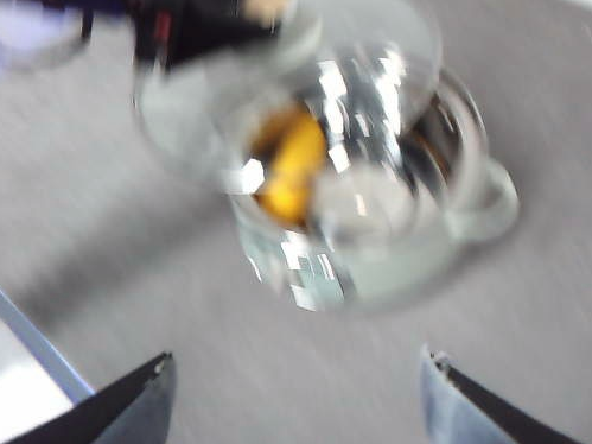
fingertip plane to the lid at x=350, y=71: 415 mm
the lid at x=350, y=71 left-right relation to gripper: Right
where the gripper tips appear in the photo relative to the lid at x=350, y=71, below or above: Below
